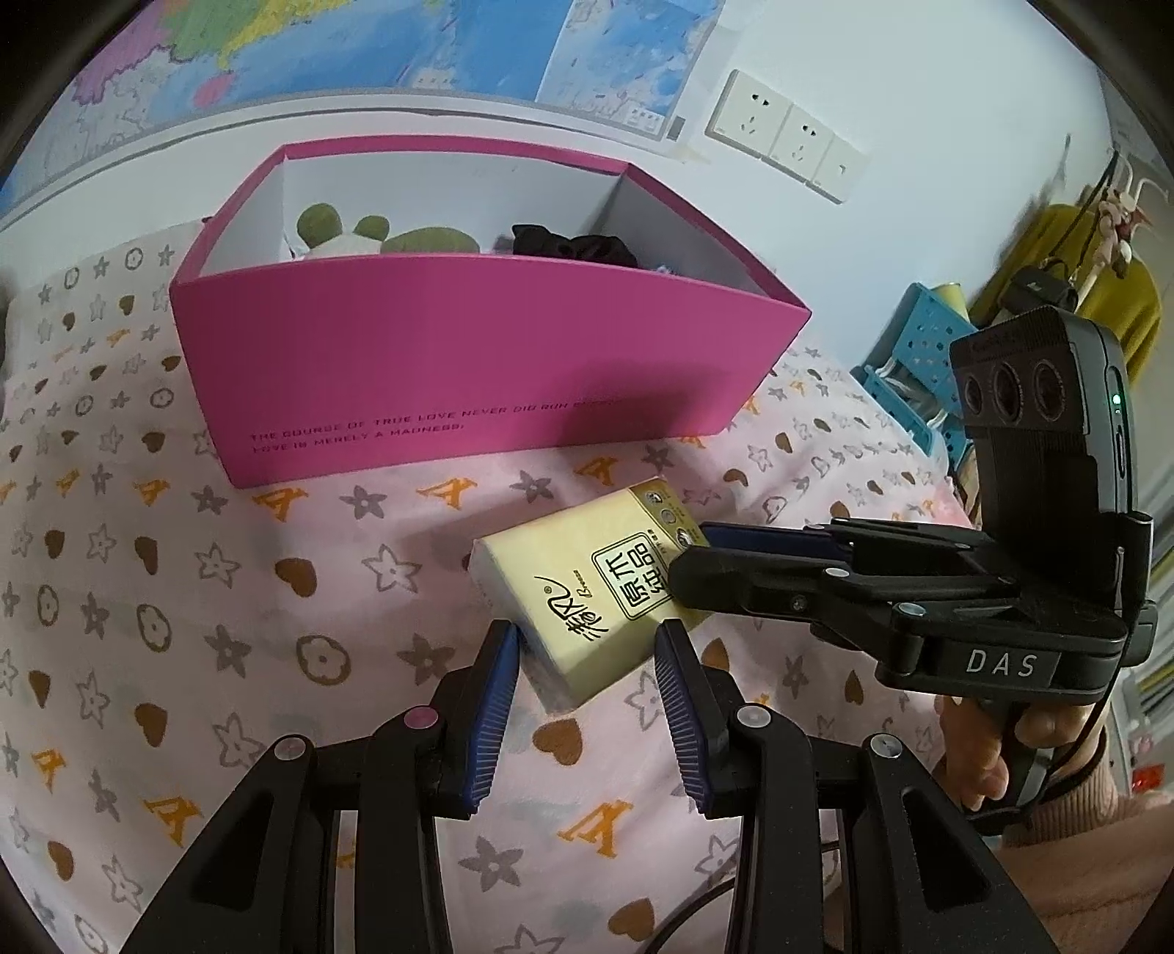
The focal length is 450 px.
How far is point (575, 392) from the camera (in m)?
0.20
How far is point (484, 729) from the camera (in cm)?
7.9
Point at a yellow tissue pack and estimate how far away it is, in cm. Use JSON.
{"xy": [580, 577], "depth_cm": 12.5}
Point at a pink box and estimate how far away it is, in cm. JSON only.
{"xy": [323, 365], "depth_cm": 13.7}
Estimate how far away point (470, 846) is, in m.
0.12
